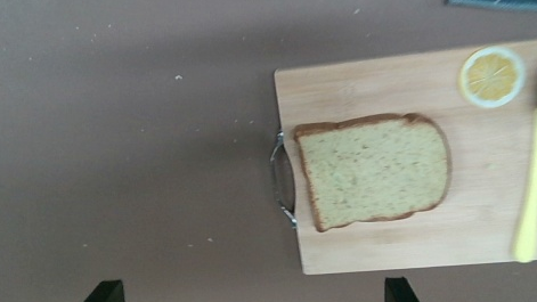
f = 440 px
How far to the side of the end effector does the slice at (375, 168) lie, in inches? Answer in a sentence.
Centering the tool tip on the slice at (375, 168) calls for a sideways translation of 4.1in to the right.
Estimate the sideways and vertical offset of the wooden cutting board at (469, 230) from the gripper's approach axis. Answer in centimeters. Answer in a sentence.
To line the gripper up with the wooden cutting board at (469, 230) in its own frame, it should move 20.9cm to the right and 8.8cm down.
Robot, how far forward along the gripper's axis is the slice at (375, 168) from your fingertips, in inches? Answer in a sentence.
In the pointing direction, the distance still to close between the jaws and the slice at (375, 168) is 10.8in.
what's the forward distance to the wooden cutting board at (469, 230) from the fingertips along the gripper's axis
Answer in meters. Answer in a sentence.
The gripper's remaining advance to be level with the wooden cutting board at (469, 230) is 0.294m.
